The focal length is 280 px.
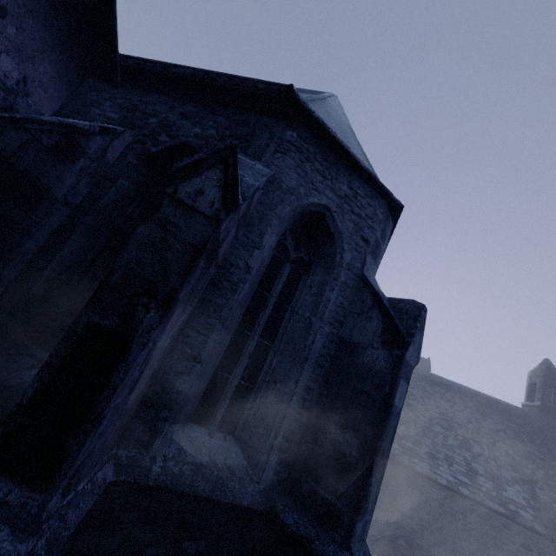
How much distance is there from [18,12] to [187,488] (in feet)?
19.6

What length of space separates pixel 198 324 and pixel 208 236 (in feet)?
4.82

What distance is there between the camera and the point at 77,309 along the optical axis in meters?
3.78

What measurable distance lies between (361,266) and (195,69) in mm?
4215

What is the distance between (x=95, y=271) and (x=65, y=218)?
36.7 inches

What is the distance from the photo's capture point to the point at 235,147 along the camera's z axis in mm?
2445

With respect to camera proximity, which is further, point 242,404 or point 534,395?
point 534,395

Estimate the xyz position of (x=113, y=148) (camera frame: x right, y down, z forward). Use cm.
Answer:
(-261, -205, 441)

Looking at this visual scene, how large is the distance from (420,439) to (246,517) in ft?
51.4

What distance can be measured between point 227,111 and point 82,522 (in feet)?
18.0

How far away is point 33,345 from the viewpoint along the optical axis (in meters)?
3.65

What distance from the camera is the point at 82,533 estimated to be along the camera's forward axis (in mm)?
2451

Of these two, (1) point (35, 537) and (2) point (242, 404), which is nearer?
(1) point (35, 537)

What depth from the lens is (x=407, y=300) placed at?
14.0 ft

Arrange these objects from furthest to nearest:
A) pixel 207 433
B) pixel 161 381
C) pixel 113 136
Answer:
pixel 113 136 > pixel 207 433 > pixel 161 381

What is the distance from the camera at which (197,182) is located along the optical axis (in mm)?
2312

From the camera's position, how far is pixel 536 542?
39.5ft

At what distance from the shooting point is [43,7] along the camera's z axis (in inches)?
145

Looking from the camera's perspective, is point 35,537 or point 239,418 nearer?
point 35,537

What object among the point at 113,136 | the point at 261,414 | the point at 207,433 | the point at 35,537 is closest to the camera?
the point at 35,537

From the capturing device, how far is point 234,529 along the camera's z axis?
316cm

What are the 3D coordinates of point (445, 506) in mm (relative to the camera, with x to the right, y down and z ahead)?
(7783, 10653, 12938)

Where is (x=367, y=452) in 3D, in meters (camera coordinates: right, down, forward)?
(1.07, 2.09, 3.34)
